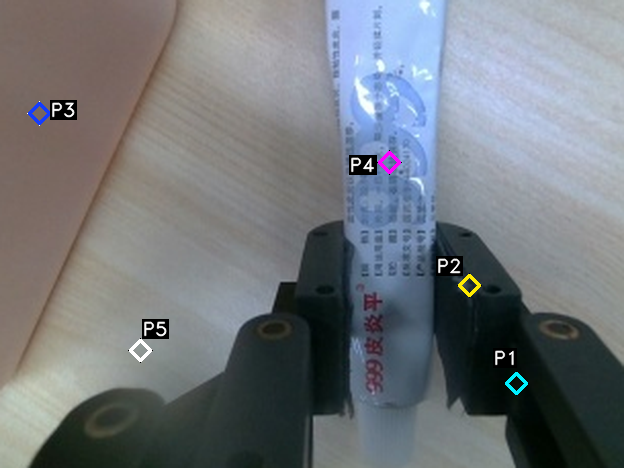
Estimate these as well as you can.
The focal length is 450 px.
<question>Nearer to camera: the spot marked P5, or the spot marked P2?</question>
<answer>spot marked P2</answer>
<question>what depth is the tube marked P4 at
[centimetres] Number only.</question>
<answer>8.6</answer>
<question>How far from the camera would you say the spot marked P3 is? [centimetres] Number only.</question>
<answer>8.8</answer>
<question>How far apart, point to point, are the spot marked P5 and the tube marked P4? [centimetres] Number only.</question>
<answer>9.2</answer>
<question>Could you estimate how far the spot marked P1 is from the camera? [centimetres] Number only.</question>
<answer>7.0</answer>
